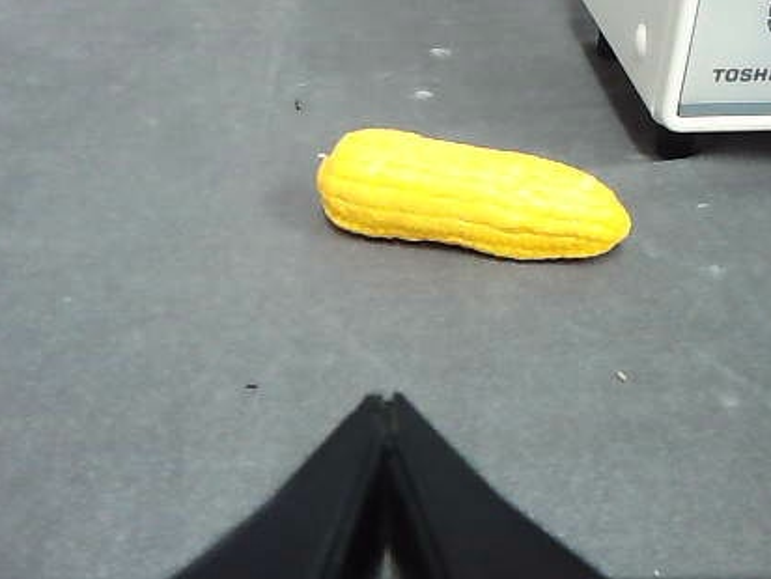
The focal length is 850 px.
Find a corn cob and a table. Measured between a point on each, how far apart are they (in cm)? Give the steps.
Corn cob: at (473, 195), depth ~ 35.2 cm
Table: at (55, 271), depth ~ 36.4 cm
Offset across the image ~ 18.1 cm
Depth offset = 36.4 - 35.2 = 1.2 cm
Total distance = sqrt(offset across the image**2 + depth offset**2) = sqrt(18.1**2 + 1.2**2) = 18.1 cm
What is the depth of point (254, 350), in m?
0.320
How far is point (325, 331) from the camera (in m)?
0.328
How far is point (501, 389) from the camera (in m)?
0.300
